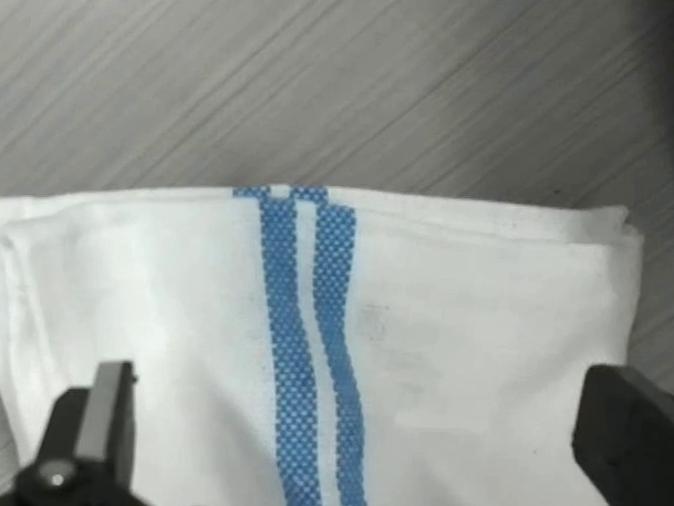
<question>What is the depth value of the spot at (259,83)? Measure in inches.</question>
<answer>It's 8.3 in away.</answer>
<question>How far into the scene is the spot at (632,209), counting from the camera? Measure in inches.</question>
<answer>8.9 in from the camera.</answer>
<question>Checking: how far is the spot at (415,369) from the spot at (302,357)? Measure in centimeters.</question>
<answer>Approximately 2.9 cm.</answer>
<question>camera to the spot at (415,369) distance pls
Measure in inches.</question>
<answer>Approximately 8.3 in.</answer>
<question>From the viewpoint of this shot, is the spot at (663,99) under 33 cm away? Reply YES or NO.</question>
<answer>YES.</answer>
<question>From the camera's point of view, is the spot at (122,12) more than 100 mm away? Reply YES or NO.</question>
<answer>YES.</answer>
